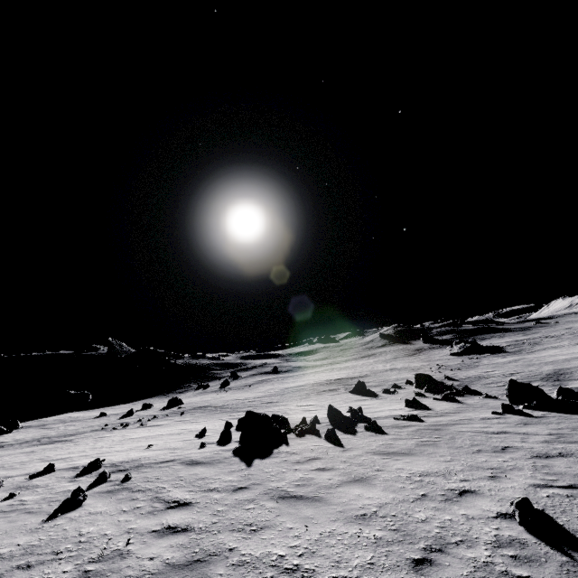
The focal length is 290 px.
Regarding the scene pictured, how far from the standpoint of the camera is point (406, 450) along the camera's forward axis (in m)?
9.16

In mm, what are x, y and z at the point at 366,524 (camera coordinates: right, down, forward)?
(1309, 3988, 4898)

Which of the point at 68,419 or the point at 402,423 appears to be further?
the point at 68,419

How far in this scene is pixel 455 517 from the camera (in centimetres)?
499

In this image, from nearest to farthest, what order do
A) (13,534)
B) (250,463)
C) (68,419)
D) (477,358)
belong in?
(13,534), (250,463), (68,419), (477,358)

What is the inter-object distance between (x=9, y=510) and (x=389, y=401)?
66.4ft

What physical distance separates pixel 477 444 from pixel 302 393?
24649 millimetres

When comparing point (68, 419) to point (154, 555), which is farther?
point (68, 419)

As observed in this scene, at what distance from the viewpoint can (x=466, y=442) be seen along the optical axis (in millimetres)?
9656

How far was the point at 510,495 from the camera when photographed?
5766 millimetres

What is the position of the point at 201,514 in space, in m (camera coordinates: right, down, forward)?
(-1.66, 4.28, 5.49)

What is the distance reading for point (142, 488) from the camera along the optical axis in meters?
6.95

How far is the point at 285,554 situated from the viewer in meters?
4.16

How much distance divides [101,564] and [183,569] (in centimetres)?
124

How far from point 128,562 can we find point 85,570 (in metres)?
0.54

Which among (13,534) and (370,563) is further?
(13,534)

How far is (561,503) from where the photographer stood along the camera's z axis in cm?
538

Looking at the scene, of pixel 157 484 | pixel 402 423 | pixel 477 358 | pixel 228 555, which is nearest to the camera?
pixel 228 555

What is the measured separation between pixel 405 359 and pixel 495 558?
59.3 metres

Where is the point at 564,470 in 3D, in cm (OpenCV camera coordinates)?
(660, 433, 692)

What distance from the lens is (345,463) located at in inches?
320

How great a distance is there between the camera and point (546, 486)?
6125 mm

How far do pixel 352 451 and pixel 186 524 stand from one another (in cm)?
585
